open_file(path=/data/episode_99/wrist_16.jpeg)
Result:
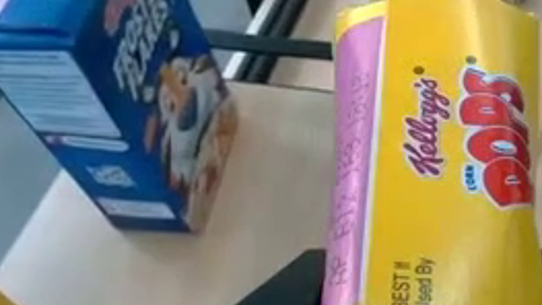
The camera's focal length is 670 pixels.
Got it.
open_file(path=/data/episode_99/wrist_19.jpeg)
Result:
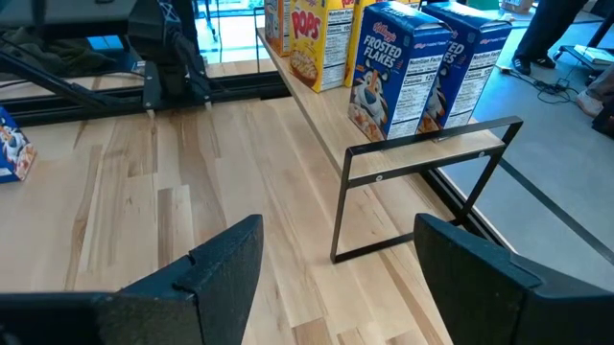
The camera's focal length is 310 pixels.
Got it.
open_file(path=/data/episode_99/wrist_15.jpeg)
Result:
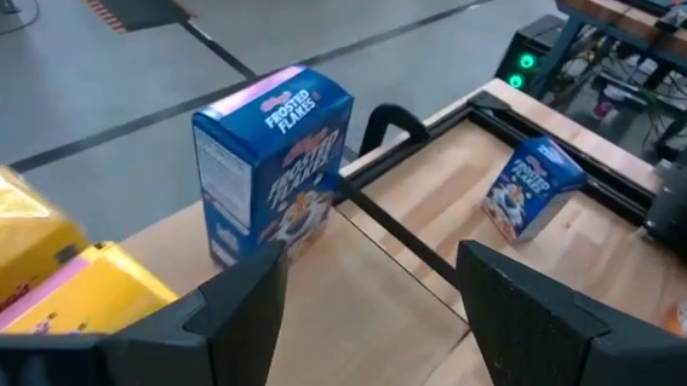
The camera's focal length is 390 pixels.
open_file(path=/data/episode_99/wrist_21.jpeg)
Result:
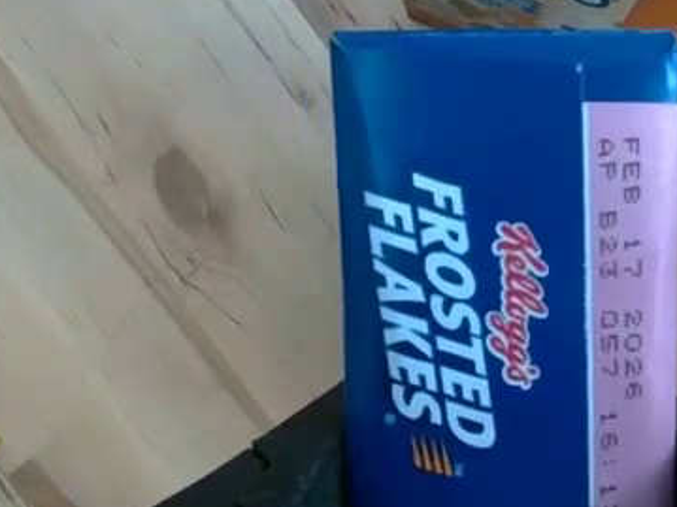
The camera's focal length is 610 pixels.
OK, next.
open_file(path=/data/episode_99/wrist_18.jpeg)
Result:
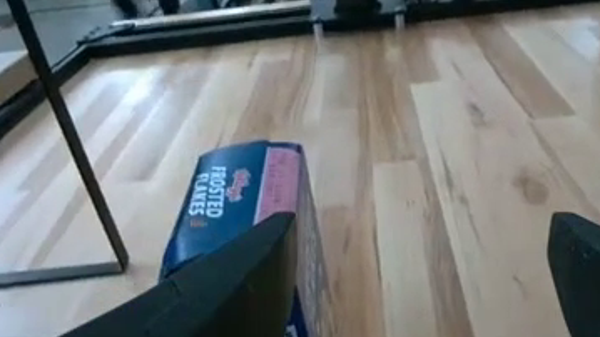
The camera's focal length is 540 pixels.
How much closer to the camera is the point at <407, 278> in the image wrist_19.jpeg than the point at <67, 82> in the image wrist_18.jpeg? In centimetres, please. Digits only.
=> 32.4
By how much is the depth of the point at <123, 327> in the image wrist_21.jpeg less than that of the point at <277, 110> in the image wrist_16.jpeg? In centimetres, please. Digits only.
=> 12.5
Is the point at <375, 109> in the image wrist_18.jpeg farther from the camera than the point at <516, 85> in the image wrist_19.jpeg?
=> No
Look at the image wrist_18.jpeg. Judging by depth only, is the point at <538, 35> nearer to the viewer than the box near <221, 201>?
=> No
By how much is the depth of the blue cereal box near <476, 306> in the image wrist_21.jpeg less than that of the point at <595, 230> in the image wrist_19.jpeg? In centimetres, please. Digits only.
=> 151.9
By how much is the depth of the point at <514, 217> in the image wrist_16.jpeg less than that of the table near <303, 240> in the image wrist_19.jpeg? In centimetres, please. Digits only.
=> 33.3
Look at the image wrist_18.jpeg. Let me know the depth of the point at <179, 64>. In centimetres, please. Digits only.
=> 70.2
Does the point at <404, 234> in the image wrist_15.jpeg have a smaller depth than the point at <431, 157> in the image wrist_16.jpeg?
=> No
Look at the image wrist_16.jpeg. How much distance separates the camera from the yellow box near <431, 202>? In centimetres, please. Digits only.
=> 8.5
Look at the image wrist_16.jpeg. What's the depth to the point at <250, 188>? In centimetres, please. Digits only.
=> 31.8
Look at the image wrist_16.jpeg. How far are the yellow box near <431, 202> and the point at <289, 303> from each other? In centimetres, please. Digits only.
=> 2.2
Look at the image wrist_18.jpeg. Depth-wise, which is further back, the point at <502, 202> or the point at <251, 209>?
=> point at <502, 202>
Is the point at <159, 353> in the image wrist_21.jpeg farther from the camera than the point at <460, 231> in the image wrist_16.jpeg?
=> Yes
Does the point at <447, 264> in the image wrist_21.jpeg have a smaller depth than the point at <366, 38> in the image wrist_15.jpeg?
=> Yes
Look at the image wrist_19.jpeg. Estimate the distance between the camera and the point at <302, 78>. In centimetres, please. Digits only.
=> 42.0
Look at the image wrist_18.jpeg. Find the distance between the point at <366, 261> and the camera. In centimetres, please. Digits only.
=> 32.9
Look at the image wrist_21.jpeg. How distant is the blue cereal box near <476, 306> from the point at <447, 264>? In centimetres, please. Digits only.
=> 0.6
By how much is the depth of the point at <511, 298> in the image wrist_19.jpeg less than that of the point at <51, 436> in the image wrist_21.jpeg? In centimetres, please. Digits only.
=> 16.5
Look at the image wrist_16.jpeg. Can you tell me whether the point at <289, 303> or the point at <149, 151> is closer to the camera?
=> point at <289, 303>
